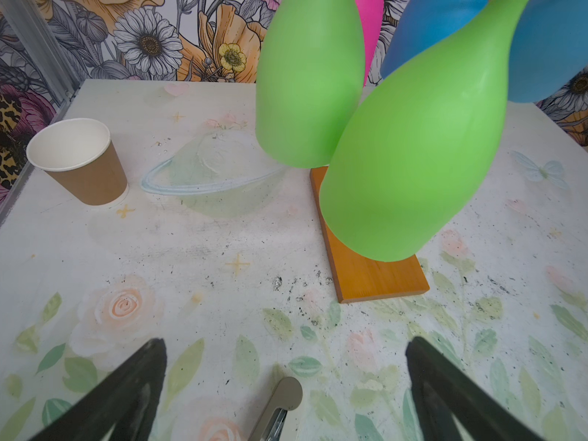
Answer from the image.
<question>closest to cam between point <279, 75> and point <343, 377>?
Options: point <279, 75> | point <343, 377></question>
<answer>point <279, 75></answer>
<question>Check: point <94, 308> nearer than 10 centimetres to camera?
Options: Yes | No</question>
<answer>No</answer>
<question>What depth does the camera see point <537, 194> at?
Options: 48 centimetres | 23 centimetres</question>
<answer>48 centimetres</answer>
